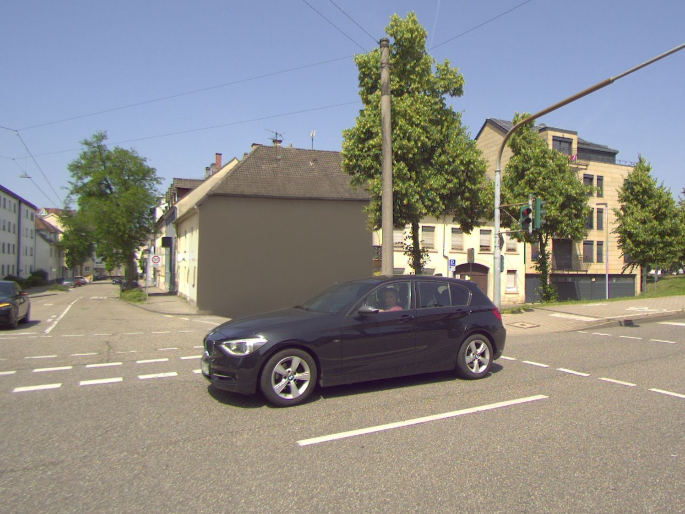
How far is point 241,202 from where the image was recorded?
89.5 ft

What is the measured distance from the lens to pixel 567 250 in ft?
117

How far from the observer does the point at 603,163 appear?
122 feet

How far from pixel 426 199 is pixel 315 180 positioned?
46.7 feet

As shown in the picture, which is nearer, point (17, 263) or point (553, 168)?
point (553, 168)

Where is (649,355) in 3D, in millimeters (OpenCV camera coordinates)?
(5375, 1654, 7499)

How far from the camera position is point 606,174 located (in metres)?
37.2

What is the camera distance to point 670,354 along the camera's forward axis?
7.51 meters

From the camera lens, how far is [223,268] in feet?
88.4

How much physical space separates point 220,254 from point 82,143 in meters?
21.7

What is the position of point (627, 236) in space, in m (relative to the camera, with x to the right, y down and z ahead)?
(15.69, -1.10, 23.71)

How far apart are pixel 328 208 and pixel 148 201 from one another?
1988 centimetres

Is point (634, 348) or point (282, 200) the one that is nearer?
point (634, 348)

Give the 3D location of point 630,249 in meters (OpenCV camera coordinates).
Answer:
(15.15, -0.39, 22.59)

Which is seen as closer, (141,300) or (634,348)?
(634,348)

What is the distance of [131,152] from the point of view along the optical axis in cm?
4077

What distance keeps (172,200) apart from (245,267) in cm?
2632

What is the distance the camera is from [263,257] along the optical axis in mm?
27634

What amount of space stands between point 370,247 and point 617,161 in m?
24.9

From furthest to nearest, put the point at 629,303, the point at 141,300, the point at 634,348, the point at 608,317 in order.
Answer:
the point at 141,300
the point at 629,303
the point at 608,317
the point at 634,348

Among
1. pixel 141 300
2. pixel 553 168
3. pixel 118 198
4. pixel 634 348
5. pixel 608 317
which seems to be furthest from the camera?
pixel 118 198

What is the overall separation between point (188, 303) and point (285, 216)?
884 cm

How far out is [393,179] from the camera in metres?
16.6
